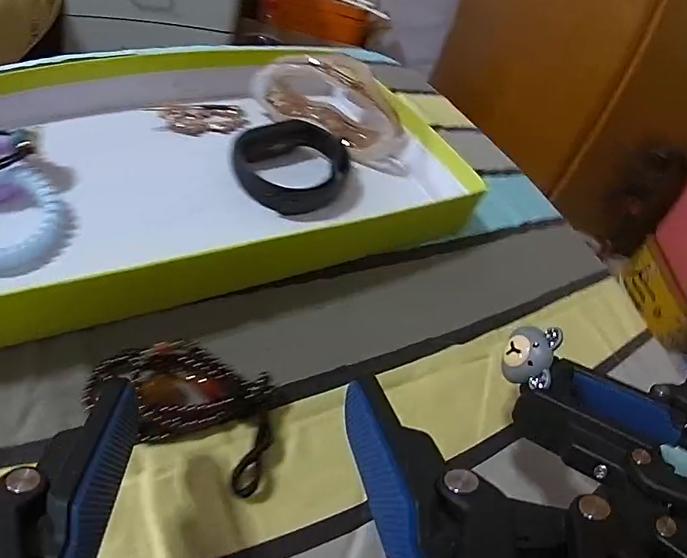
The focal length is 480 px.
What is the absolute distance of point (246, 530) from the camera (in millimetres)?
132

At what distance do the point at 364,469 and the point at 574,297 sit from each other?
216 millimetres

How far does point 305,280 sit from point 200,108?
0.125 metres

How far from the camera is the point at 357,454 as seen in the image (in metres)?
0.110

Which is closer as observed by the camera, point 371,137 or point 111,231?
point 111,231

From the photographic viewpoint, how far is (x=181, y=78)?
252mm

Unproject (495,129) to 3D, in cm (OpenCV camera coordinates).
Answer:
(35.3, -32.6, 99.8)

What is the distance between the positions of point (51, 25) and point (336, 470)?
106.5 centimetres

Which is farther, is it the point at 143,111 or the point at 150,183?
the point at 143,111

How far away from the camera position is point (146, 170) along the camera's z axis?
0.702 feet

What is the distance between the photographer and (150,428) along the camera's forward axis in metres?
0.138

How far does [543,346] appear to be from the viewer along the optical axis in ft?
0.501

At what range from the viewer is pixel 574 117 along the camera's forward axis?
0.725 m

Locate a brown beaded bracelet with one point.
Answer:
[177,398]

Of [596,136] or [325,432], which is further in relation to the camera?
[596,136]

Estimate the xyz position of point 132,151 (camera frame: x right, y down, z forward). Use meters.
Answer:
(-0.105, -0.065, 0.219)

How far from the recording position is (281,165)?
0.819 feet

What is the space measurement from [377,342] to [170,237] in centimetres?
9.8
